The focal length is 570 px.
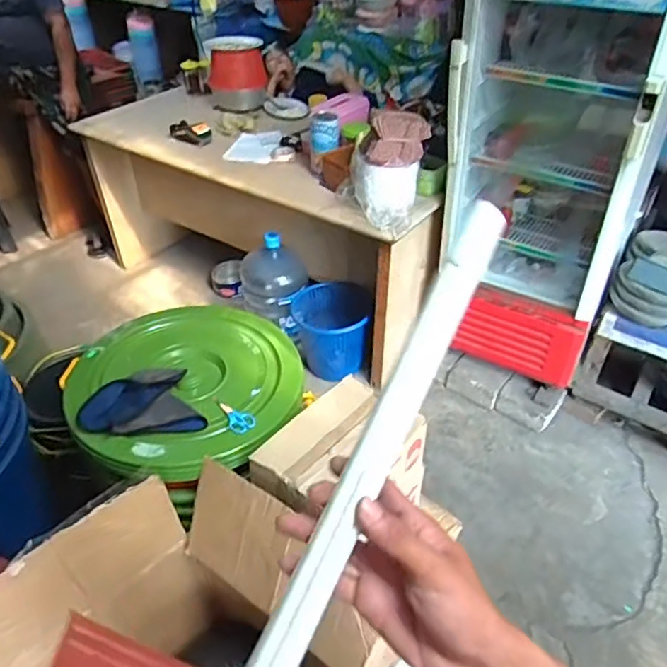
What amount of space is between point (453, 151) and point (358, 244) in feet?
1.516

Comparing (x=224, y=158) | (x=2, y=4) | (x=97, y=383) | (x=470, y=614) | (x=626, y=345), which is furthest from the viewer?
(x=2, y=4)

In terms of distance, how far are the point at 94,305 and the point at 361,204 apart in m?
1.349

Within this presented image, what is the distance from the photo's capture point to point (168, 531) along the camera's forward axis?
1089 mm

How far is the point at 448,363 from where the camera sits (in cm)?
205.5

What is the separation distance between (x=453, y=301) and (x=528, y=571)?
4.672ft

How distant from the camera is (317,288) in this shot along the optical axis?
222.6 centimetres

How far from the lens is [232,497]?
3.359 ft

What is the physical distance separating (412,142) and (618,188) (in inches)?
22.39

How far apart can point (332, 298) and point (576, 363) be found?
3.099 ft

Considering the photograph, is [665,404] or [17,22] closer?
[665,404]

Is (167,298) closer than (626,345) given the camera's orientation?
No

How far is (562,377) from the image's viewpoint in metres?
1.896

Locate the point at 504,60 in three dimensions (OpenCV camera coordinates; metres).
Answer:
(0.475, -0.754, 1.580)

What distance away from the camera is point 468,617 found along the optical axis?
13.85 inches

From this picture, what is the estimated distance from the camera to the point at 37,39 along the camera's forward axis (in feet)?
7.784

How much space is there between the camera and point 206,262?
103.91 inches

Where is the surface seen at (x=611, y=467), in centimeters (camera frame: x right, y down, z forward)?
(94.0, 45.5, 186.9)

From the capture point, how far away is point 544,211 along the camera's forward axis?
1789 mm

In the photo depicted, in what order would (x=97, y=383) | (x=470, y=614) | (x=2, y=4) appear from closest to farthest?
(x=470, y=614) → (x=97, y=383) → (x=2, y=4)

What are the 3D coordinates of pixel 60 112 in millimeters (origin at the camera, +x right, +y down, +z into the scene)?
(-1154, -932, 2499)

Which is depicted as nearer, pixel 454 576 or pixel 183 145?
pixel 454 576

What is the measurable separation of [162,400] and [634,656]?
135.4cm
